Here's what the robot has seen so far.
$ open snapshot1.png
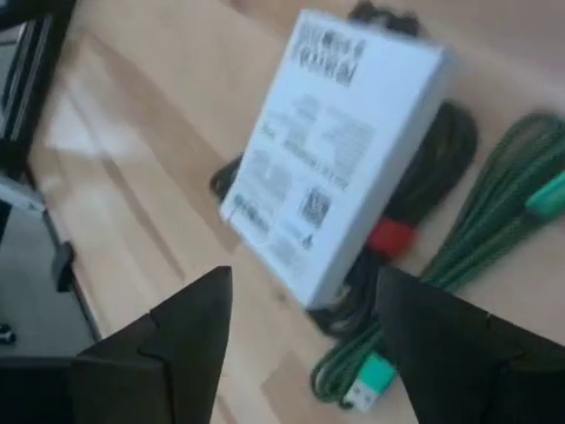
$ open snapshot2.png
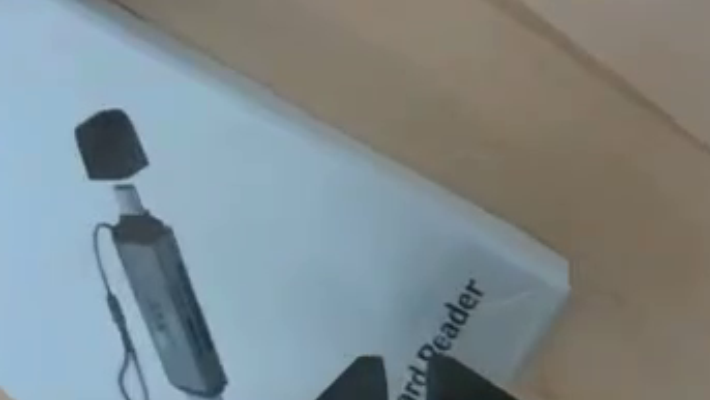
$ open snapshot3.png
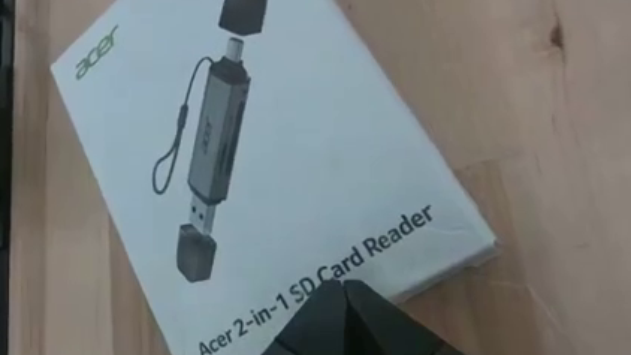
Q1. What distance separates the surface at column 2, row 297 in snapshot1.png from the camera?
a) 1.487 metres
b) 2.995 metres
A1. b) 2.995 metres

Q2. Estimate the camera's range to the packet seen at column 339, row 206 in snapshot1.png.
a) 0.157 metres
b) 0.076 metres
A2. a) 0.157 metres

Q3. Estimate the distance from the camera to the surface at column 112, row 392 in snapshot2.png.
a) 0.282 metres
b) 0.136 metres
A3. b) 0.136 metres

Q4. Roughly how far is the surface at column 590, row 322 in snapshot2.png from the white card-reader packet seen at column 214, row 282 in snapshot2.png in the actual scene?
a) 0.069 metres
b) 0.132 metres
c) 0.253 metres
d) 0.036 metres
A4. a) 0.069 metres

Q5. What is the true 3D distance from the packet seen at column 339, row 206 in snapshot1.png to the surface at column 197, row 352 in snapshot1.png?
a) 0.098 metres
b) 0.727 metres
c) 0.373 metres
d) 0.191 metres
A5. a) 0.098 metres

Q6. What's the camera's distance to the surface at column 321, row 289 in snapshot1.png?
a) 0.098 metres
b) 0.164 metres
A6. b) 0.164 metres

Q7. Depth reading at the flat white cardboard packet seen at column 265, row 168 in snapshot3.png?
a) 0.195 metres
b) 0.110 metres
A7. b) 0.110 metres

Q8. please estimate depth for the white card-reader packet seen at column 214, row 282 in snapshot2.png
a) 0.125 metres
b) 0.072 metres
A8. a) 0.125 metres

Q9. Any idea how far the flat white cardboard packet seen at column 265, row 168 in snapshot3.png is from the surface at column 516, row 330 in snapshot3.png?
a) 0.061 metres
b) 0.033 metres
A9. a) 0.061 metres

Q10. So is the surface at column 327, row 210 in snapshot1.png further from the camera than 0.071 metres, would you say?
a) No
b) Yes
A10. b) Yes

